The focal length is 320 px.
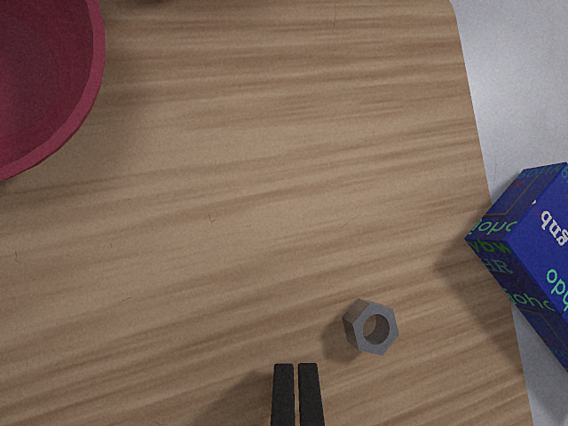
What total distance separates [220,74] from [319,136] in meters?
0.048

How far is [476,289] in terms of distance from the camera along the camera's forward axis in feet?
0.518

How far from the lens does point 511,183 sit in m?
0.165

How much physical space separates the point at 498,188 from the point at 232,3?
15.5 centimetres

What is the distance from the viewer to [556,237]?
144mm

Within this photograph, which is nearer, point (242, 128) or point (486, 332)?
point (242, 128)

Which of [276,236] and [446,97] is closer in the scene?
[276,236]

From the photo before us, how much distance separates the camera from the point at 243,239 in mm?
128

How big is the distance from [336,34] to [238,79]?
51 millimetres

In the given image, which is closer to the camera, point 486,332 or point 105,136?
point 105,136

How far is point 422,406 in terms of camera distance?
0.147 m

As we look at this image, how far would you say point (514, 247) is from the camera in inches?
5.40

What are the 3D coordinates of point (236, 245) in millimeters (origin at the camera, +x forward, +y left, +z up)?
(127, 19, -13)

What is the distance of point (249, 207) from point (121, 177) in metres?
0.049

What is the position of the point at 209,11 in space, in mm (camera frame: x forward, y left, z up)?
(128, 30, 81)

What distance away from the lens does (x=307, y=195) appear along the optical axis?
0.447 ft

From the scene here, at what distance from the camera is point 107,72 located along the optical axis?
11.7 cm

